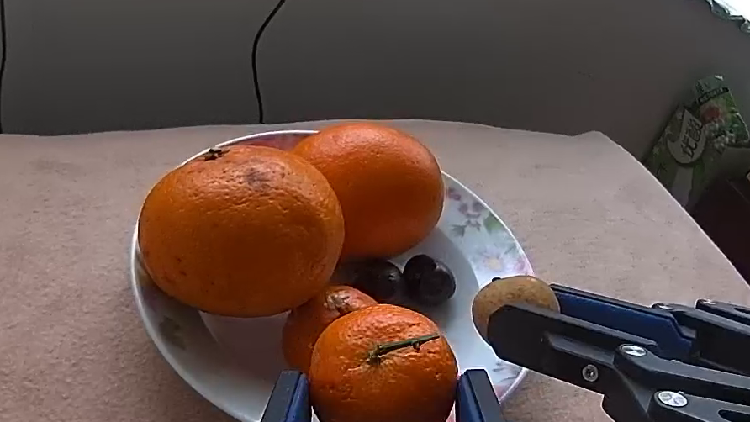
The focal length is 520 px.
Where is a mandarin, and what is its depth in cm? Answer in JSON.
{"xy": [385, 376], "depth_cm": 11.0}
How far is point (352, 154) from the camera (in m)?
0.211
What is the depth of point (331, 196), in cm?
17.5
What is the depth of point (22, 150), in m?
0.239
